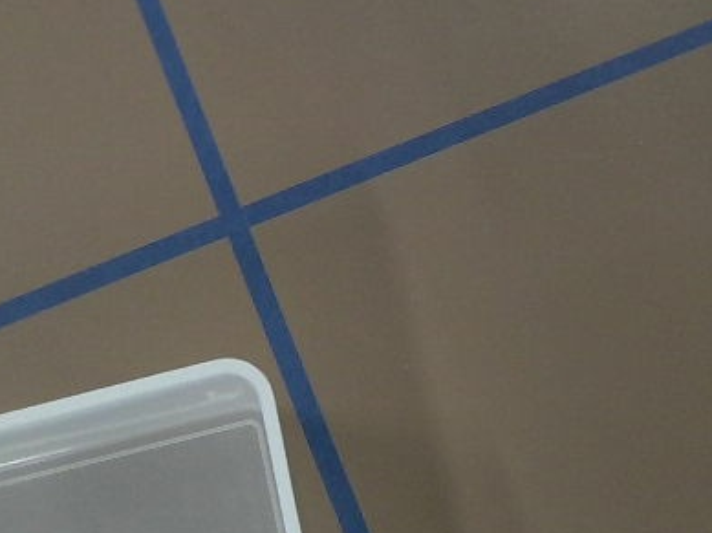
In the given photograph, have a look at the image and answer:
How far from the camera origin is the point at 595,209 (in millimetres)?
371

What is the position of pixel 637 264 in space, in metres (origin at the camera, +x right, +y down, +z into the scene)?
(0.122, -0.001, 0.366)

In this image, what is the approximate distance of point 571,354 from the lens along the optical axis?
0.359 m

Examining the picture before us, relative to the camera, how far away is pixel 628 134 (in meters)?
0.377

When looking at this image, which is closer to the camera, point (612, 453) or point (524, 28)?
point (612, 453)

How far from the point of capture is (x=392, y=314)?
0.363 metres

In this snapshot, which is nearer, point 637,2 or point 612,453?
point 612,453

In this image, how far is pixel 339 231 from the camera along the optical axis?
369 millimetres

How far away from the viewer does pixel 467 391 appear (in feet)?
1.169

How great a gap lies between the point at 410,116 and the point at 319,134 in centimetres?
4.2

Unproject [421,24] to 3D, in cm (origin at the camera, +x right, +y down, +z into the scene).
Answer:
(3.0, -11.0, 38.7)

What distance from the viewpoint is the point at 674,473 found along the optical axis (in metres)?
0.350

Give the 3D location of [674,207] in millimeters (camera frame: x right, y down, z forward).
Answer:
(139, -26, 371)

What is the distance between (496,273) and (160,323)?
145mm

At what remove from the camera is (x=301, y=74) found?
38.3 cm

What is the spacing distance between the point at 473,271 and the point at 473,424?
0.064 m

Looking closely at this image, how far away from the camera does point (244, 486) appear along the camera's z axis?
349mm

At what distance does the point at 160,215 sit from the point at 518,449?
0.182 m

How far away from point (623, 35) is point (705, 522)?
21.5 cm

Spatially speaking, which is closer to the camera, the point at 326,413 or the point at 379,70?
the point at 326,413

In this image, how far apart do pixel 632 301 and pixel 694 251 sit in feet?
0.117
